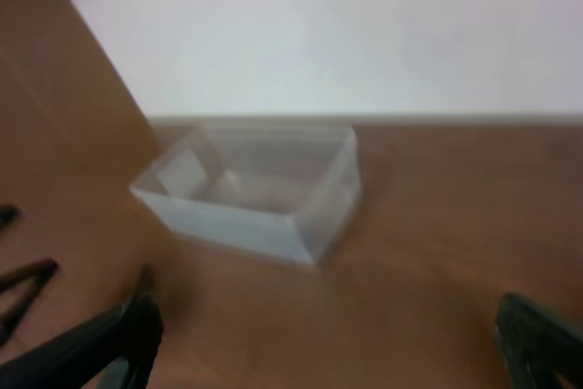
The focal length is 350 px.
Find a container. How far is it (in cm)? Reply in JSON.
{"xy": [253, 189], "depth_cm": 59.5}
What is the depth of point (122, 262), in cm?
55.0
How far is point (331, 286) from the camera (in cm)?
41.2
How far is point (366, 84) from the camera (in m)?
0.665
